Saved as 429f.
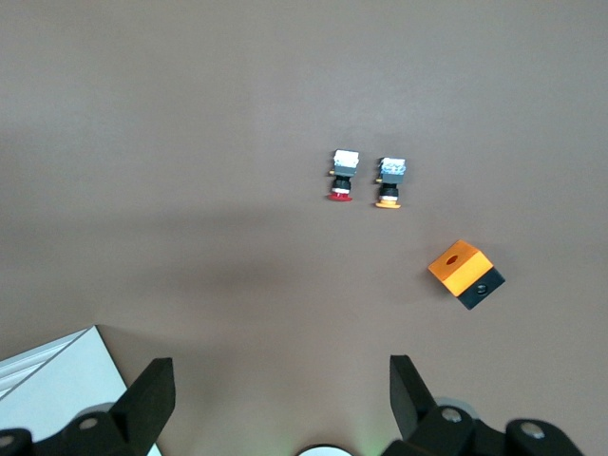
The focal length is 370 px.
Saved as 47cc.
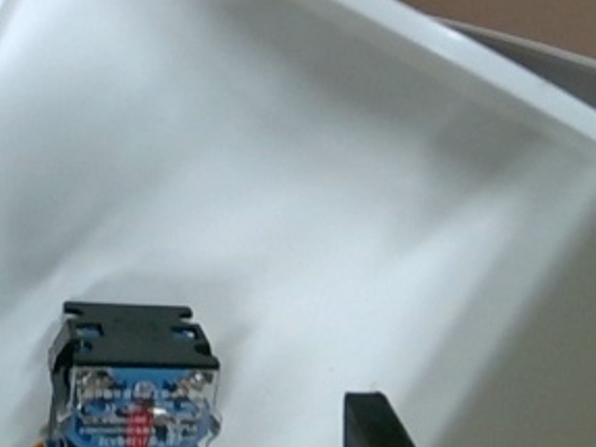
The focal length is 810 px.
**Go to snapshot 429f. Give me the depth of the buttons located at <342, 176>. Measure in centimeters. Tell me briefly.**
That's 56.6 centimeters.

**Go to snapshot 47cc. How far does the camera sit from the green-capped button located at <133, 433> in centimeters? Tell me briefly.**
18.1 centimeters from the camera.

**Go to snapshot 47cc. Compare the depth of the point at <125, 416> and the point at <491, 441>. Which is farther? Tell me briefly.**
The point at <491, 441>, it's more distant.

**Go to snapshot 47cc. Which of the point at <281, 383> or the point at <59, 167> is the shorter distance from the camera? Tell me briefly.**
The point at <59, 167> is nearer.

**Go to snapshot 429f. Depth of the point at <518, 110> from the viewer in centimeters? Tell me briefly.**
56.7 centimeters, roughly.

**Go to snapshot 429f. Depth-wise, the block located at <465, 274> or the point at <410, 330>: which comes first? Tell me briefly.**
The block located at <465, 274> is closer to the camera.

